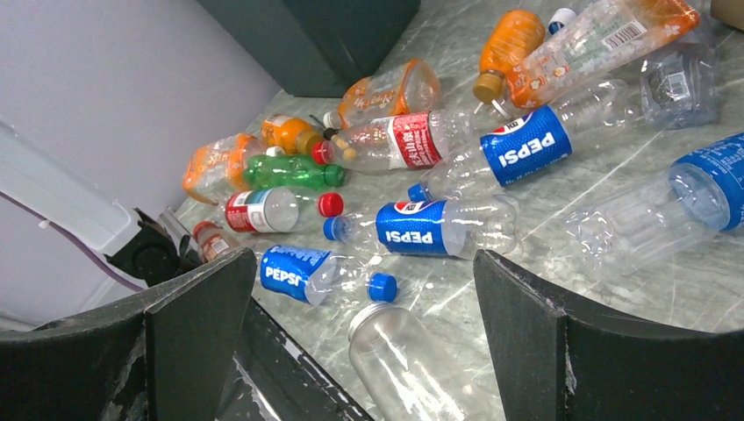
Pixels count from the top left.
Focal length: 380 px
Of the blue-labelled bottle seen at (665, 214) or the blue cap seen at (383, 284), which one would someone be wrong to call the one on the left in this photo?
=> the blue-labelled bottle
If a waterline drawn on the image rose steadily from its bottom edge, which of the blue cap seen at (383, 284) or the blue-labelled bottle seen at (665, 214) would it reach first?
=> the blue cap
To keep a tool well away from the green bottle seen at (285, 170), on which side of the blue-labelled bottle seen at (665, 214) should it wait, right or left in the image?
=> right
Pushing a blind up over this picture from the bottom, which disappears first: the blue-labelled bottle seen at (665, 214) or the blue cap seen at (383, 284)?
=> the blue cap
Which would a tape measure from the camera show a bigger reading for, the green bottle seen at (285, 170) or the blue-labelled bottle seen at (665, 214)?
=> the green bottle
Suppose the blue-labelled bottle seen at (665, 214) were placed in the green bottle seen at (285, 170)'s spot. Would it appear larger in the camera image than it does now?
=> no
